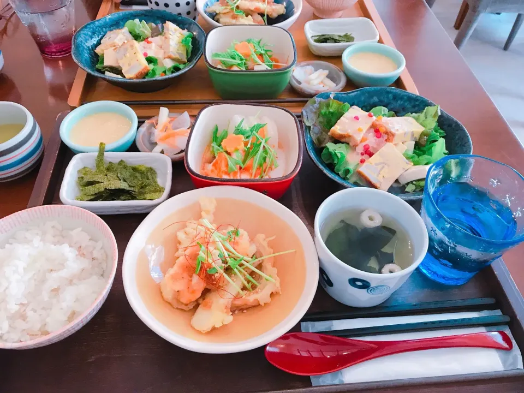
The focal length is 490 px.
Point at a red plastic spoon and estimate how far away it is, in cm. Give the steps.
Location: (361, 351)
Endpoints: (267, 355), (510, 340)
Size in pixels = √((510 − 267)² + (355 − 340)²) = 243 px
True size ≈ 17.7 cm
Depth = focal length × true size ÷ size in pixels = 490 × 17.7 ÷ 243 = 35.7 cm
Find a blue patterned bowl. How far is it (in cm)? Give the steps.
Location: (395, 105)
Endpoints: (303, 121), (467, 131)
Size in pixels = √((467 − 303)² + (131 − 121)²) = 164 px
True size ≈ 16.7 cm
Depth = focal length × true size ÷ size in pixels = 490 × 16.7 ÷ 164 = 49.9 cm
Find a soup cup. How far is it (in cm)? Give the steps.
Location: (354, 278)
Endpoints: (347, 305), (383, 191)
Size in pixels = √((383 − 347)² + (305 − 191)²) = 120 px
True size ≈ 9.0 cm
Depth = focal length × true size ÷ size in pixels = 490 × 9.0 ÷ 120 = 36.8 cm
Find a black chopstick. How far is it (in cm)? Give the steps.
Location: (213, 101)
Endpoints: (82, 103), (309, 98)
Size in pixels = √((309 − 82)² + (103 − 98)²) = 227 px
True size ≈ 25.2 cm
Depth = focal length × true size ÷ size in pixels = 490 × 25.2 ÷ 227 = 54.4 cm
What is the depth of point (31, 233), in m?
0.384
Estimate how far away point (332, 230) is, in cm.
38.8
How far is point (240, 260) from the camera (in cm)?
37.7
